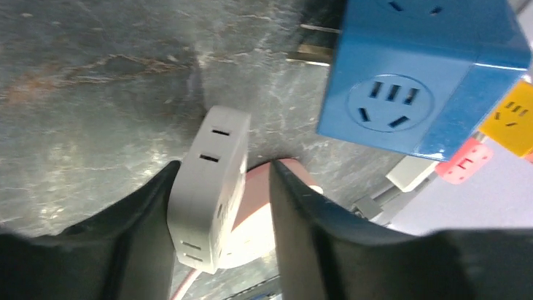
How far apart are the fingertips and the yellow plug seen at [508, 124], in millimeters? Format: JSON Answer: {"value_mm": 327}
